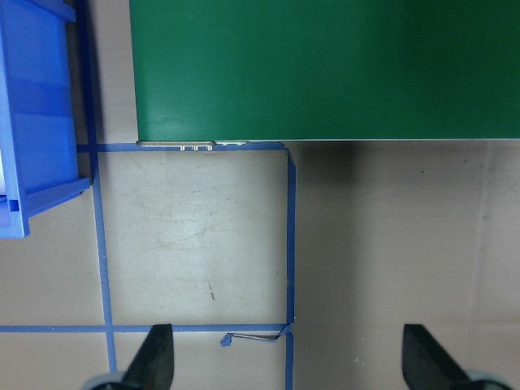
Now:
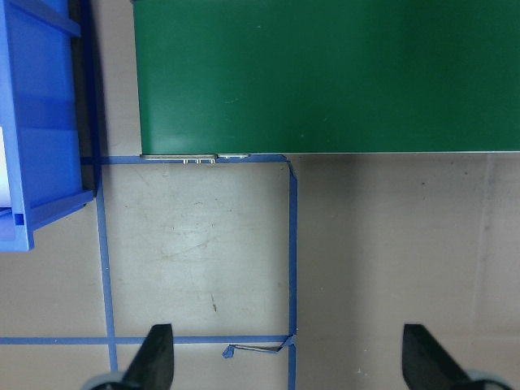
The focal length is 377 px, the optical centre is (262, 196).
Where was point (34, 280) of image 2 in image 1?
[31, 269]
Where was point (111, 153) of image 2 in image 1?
[108, 141]
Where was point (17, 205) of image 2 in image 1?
[12, 192]
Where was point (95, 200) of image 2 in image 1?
[92, 188]
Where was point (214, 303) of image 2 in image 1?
[211, 291]
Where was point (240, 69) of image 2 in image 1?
[238, 54]
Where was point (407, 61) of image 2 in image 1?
[407, 46]
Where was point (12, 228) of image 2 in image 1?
[7, 215]
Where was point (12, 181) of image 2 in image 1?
[6, 167]
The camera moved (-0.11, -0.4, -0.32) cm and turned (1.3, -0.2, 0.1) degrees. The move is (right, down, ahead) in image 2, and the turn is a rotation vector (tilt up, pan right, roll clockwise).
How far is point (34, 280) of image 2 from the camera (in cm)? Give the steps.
In image 1: (31, 269)
Lens distortion: small
Corrected for the turn = (31, 269) rotated by (-1.3, 0.2, -0.1) degrees = (32, 278)
Disparity in x = 32 - 34 = -2 px, too small to triangulate
Depth: about 48.6 cm
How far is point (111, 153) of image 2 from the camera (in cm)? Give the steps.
In image 1: (108, 141)
Lens distortion: small
Corrected for the turn = (108, 141) rotated by (-1.3, 0.2, -0.1) degrees = (110, 150)
Disparity in y = 150 - 153 = -3 px, too small to triangulate
Depth: about 45.8 cm
